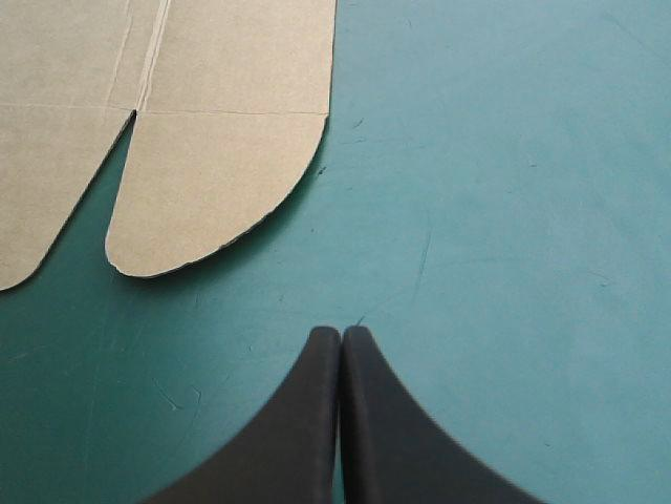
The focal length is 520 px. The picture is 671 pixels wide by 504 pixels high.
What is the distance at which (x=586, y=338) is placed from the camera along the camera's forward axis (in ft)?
0.710

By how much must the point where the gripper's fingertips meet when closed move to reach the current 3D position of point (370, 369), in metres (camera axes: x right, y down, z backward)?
(0.005, -0.006, 0.026)

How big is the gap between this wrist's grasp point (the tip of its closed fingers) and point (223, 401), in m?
0.109

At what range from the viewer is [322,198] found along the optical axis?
9.78 inches

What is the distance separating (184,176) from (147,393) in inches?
3.99

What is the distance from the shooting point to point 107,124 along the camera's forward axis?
26.9 centimetres

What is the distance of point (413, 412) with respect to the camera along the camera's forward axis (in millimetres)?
83

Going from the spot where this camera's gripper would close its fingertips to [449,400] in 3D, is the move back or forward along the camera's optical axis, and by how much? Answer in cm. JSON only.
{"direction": "forward", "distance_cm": 8.6}

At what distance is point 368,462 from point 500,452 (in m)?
0.154

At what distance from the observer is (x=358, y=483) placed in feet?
0.236

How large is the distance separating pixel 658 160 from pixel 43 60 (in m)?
0.324

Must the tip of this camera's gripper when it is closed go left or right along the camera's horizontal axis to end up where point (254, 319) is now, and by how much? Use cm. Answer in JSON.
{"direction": "left", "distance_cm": 3.6}

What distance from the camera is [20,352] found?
224 millimetres

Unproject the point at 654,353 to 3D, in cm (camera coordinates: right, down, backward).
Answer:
(13.0, 5.1, -21.3)

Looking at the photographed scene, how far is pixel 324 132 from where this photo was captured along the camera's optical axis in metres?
0.263

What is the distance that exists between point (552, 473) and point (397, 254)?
0.338 ft

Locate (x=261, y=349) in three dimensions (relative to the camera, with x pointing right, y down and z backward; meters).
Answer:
(-0.031, 0.052, -0.221)

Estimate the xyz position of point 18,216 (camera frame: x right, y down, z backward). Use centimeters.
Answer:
(-15.1, -0.5, -25.0)

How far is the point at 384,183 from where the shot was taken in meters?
0.250

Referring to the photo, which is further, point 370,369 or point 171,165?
point 171,165

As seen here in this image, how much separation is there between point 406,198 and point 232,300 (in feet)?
0.306

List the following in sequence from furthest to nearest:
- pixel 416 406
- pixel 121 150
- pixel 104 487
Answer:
pixel 121 150, pixel 104 487, pixel 416 406

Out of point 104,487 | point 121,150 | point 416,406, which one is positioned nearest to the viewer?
point 416,406

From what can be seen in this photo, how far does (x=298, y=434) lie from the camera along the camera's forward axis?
76 millimetres

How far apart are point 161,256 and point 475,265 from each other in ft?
0.466

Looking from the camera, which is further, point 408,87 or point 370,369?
point 408,87
